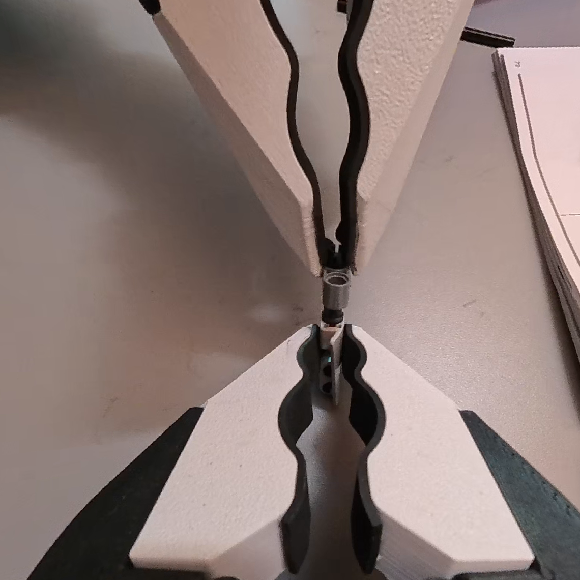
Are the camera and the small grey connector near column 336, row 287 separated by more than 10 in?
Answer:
No
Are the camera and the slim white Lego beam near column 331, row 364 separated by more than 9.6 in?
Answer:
No
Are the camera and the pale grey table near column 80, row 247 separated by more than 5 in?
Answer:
Yes
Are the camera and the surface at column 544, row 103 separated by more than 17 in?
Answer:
No
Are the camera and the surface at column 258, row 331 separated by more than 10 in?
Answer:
No
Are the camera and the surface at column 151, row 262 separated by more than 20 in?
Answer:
No
